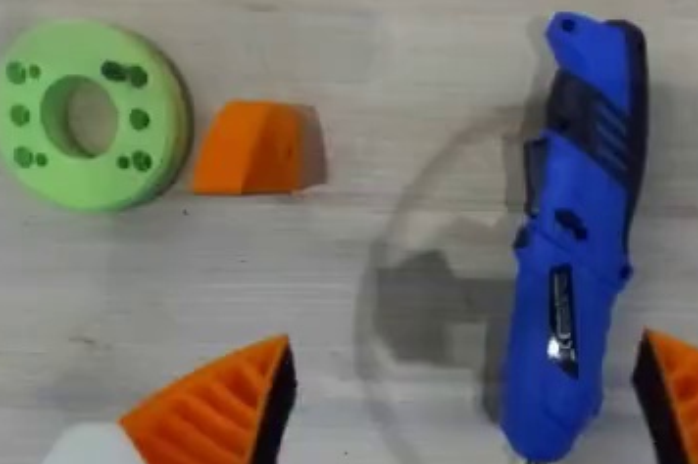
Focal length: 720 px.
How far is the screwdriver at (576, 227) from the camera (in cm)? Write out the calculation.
Real size ≈ 19.9 cm
Opposite edges: (549, 463), (601, 19)
Size in pixels = sqrt((601 - 549)^2 + (463 - 19)^2) = 447 px
Depth = focal length * real size / size in pixels = 720 * 19.9 / 447 = 32.1 cm
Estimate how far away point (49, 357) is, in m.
0.381
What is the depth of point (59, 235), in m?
0.367
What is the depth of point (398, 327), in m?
0.369
